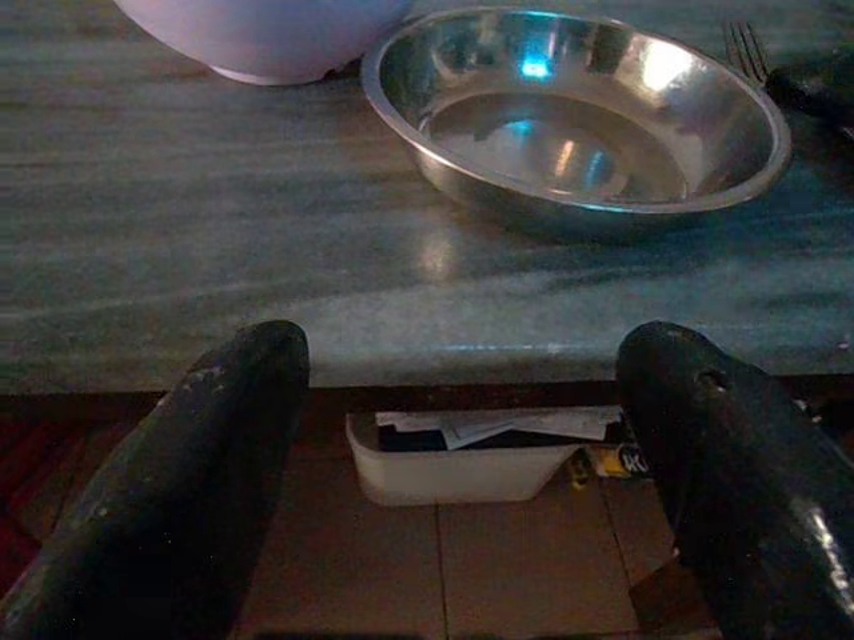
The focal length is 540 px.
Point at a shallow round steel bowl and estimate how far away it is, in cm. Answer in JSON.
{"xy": [565, 123], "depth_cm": 23.2}
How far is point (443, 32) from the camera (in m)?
0.234
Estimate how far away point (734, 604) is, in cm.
6.6
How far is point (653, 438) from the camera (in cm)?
8.6
